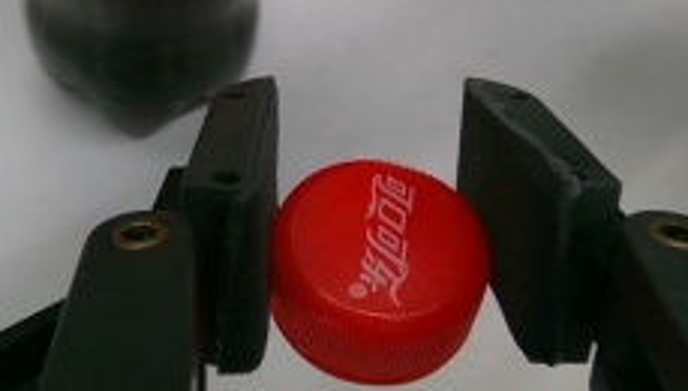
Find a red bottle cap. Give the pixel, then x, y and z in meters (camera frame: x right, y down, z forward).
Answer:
(380, 269), at (0.005, 0.010, 0.088)

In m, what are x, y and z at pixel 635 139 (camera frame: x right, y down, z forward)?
(0.103, -0.020, 0.233)

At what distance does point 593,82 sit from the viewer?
0.792 feet

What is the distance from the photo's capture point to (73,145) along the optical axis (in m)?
0.177

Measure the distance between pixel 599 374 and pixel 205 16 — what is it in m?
0.116

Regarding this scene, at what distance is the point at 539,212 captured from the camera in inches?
3.33

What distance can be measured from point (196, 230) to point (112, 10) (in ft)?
0.277

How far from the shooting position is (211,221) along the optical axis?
0.080 metres

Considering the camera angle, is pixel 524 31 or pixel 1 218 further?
pixel 524 31

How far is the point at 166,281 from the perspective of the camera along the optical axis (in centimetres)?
6.7

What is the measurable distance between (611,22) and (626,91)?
3.6cm

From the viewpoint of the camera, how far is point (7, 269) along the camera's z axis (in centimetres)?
15.8

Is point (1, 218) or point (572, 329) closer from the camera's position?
point (572, 329)

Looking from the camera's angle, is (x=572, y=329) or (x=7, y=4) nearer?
(x=572, y=329)

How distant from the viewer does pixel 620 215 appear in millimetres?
81

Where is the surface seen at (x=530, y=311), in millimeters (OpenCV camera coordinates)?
(25, 15, 89)

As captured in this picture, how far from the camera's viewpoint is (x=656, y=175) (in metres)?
0.227
